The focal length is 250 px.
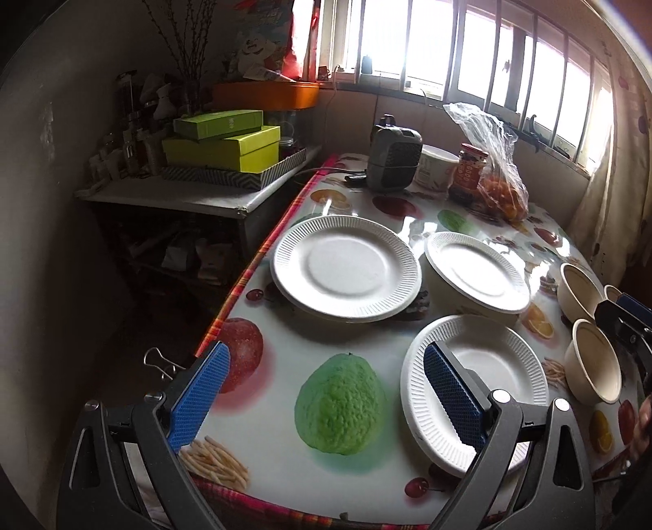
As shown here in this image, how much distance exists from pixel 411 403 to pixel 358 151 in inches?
29.75

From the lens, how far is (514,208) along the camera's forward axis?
452 mm

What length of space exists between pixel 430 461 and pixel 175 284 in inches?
37.83

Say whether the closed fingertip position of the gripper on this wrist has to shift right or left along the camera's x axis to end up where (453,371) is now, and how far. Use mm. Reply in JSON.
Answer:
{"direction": "right", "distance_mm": 51}

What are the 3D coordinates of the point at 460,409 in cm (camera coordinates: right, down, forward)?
(5.0, 4.9, 7.2)

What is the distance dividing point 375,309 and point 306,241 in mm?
131

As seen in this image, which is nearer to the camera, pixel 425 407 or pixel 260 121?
pixel 425 407

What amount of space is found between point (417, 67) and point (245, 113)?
0.552 meters

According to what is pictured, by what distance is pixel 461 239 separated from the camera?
0.356 meters

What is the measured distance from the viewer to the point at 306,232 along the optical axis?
32.6cm

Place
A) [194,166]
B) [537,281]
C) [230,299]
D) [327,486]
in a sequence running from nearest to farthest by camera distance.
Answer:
[327,486] < [230,299] < [537,281] < [194,166]

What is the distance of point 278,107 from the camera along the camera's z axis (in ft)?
1.758

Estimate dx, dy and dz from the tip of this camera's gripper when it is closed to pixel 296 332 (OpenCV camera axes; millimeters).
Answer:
(-26, 21, 101)

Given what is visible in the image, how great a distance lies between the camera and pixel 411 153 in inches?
16.77

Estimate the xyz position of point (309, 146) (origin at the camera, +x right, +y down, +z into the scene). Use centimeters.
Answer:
(-4.7, -40.9, 72.9)

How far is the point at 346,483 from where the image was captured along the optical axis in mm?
134

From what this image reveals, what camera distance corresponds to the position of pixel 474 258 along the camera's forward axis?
1.101ft

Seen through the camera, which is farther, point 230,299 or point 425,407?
point 230,299

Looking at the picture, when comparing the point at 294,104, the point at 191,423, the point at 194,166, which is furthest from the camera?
the point at 294,104

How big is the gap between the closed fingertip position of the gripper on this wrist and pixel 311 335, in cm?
10.3

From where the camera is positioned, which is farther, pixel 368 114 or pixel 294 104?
pixel 368 114

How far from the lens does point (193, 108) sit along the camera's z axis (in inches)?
23.64

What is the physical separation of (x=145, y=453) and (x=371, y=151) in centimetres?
49.0

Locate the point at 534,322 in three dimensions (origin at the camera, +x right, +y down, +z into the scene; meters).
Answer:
(0.285, 0.066, 0.247)

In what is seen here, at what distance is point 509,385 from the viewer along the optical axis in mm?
186

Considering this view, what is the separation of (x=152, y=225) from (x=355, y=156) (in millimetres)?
711

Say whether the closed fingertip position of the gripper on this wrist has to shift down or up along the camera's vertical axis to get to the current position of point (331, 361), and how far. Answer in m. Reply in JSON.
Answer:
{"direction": "down", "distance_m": 0.043}
